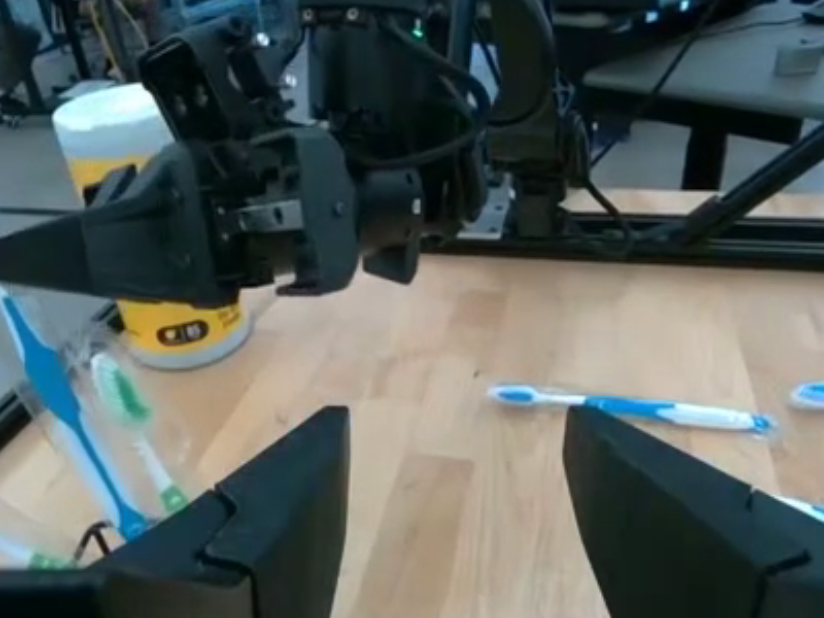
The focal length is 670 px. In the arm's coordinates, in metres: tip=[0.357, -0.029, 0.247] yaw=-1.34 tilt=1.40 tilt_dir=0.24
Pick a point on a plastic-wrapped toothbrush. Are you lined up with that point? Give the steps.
Plastic-wrapped toothbrush: pixel (820, 396)
Going straight down, the gripper lands: below the image
Error right in the image ≈ 0.269 m
Error up in the image ≈ 0.282 m
Image right, in the arm's axes = (cos(yaw), sin(yaw)) = (cos(-1.34), sin(-1.34)) = (0.229, -0.973)
Image up, in the arm's axes = (-sin(yaw), cos(yaw)) = (0.973, 0.229)
Move = error right × image right + error up × image up = 0.269 × (0.229, -0.973) + 0.282 × (0.973, 0.229) = (0.336, -0.197) m
Target = tip + move = (0.357, -0.029) + (0.336, -0.197) = (0.693, -0.226) m
Length of the move = √(0.336² + (-0.197)²) = 0.389 m
Lined up (within 0.02 m)? 0.389 ≥ 0.02, so no
